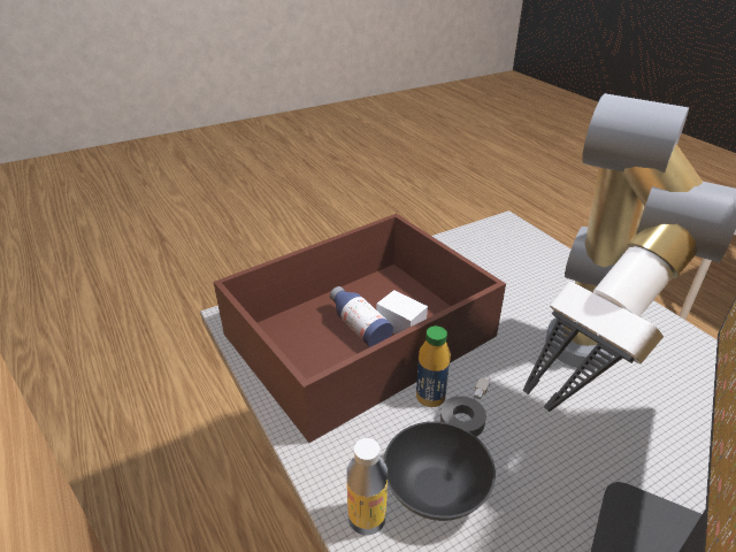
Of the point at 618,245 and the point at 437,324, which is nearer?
the point at 618,245

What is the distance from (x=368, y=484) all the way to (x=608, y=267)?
0.485 meters

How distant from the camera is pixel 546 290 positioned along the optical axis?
44.69 inches

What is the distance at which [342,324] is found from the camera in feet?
3.425

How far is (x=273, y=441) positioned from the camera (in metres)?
0.834

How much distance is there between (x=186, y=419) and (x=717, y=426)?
1.498 metres

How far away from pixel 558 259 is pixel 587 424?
460mm

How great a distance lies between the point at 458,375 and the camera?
0.943 m

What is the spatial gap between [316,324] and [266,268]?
5.62 inches

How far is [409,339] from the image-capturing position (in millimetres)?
859

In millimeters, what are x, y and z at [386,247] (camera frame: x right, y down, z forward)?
(40, -59, 1167)

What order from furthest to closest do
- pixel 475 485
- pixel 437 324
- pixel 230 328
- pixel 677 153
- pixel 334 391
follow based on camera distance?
1. pixel 230 328
2. pixel 437 324
3. pixel 334 391
4. pixel 475 485
5. pixel 677 153

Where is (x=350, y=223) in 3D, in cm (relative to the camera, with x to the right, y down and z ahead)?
(-8.7, -25.5, 272.7)

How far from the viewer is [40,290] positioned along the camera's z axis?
2.292 metres

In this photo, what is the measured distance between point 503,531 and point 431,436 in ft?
0.503

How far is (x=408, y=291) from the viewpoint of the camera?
112.7cm

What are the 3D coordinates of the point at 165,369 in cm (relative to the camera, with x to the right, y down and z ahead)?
(-69.8, 32.3, 192.6)

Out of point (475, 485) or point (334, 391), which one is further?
point (334, 391)

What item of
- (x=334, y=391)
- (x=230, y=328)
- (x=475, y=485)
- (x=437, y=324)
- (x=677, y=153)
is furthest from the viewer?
(x=230, y=328)

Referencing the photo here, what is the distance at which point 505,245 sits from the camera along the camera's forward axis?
1.272m

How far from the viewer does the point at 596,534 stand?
2.321ft

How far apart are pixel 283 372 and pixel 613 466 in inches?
19.34

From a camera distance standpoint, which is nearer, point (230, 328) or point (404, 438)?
point (404, 438)
